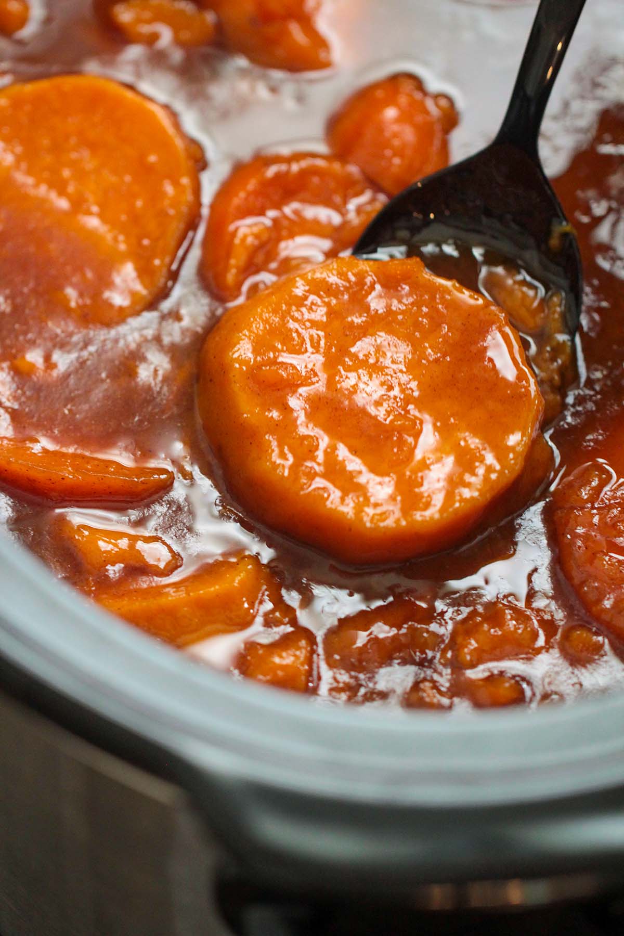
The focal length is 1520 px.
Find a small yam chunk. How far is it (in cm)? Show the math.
Location: (367, 409)
Edges: (198, 389), (538, 426)
Size in the image = sqrt((538 - 198)**2 + (426 - 389)**2) = 342 px
True size ~ 5.8 cm
Depth = focal length * true size / size in the image = 1520 * 5.8 / 342 = 25.8 cm
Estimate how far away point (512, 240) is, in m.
0.29
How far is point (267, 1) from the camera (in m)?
0.31
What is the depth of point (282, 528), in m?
0.26
